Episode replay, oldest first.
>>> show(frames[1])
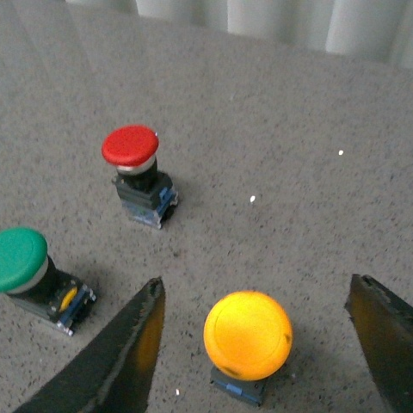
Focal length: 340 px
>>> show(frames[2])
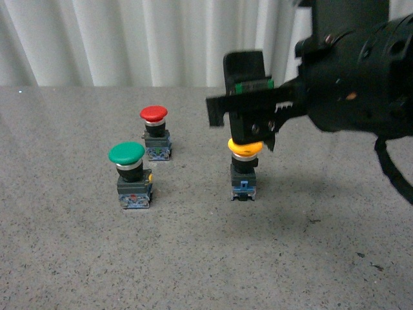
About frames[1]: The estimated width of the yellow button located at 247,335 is 3.9 centimeters.
